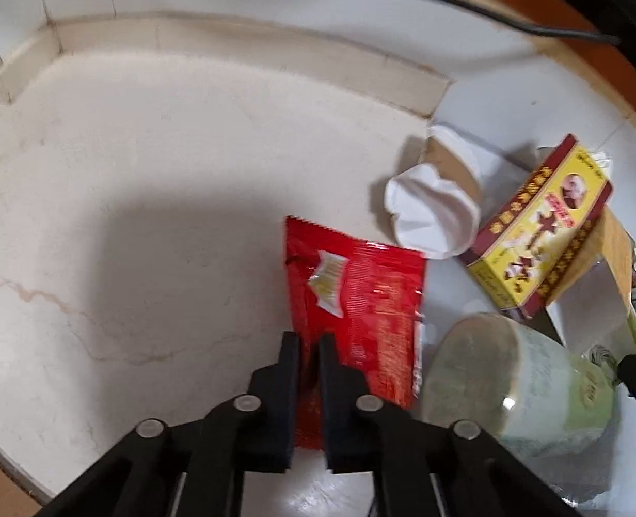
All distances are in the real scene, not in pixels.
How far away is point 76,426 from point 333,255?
0.17m

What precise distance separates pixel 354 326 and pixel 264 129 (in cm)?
16.5

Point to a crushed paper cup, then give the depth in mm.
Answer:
(431, 209), 173 mm

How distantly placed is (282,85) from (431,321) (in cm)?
22.0

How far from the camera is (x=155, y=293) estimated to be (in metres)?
0.16

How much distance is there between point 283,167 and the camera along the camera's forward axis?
0.694ft

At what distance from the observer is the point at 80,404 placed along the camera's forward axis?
121 mm

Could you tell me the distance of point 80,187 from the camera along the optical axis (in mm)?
179

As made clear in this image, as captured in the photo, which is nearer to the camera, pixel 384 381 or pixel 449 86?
pixel 384 381

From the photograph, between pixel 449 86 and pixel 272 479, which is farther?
pixel 449 86

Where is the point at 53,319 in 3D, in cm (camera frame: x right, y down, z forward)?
(-15.7, 3.6, 13.8)

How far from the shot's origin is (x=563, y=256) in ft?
0.49

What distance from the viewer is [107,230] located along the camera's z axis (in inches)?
6.67

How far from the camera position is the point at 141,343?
0.14 m

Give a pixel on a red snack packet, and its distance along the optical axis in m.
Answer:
(371, 293), 0.141 m

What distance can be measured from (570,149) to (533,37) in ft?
0.28

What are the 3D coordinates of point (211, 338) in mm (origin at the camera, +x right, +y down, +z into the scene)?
(-55, 41, 154)

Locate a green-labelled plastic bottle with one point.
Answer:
(515, 386)

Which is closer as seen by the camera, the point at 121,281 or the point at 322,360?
the point at 322,360

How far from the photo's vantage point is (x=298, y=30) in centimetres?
19.9

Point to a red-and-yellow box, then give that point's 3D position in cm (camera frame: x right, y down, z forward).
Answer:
[541,235], at (13.2, -1.4, 15.4)
